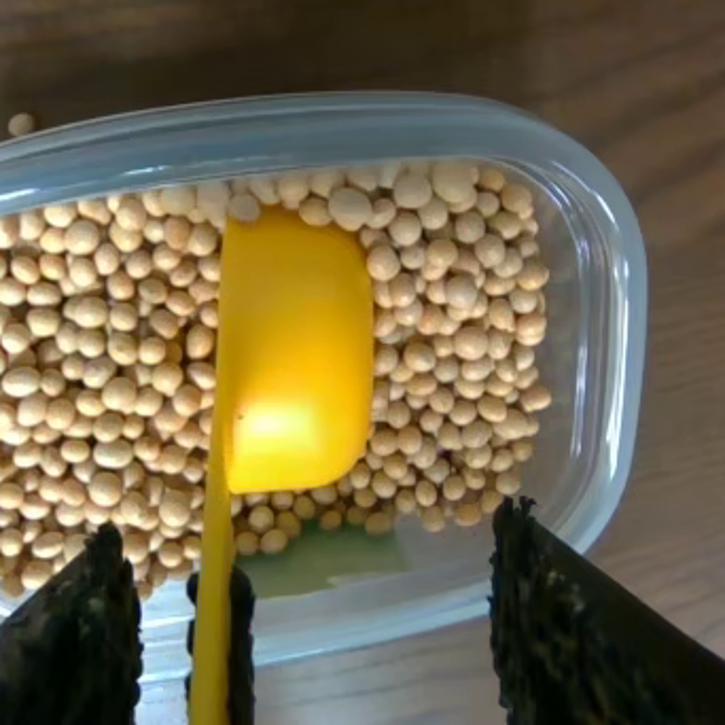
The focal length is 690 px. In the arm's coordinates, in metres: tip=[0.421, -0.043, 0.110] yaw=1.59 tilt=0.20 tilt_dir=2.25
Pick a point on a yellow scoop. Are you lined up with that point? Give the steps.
Yellow scoop: pixel (295, 302)
Spot straight below the gripper: (257, 444)
Offset right in the picture: about 0.009 m
Offset up in the picture: about 0.027 m
Picture right, in the arm's axes = (cos(yaw), sin(yaw)) = (cos(1.59), sin(1.59)) = (-0.019, 1.000)
Picture up, in the arm's axes = (-sin(yaw), cos(yaw)) = (-1.000, -0.019)
Move = offset right * picture right + offset up * picture up = 0.009 * (-0.019, 1.000) + 0.027 * (-1.000, -0.019) = (-0.027, 0.008) m
Target = tip + move = (0.421, -0.043) + (-0.027, 0.008) = (0.394, -0.035) m
Length of the move = sqrt((-0.027)^2 + 0.008^2) = 0.028 m
Lined up (within 0.02 m)? 0.028 >= 0.02, so no
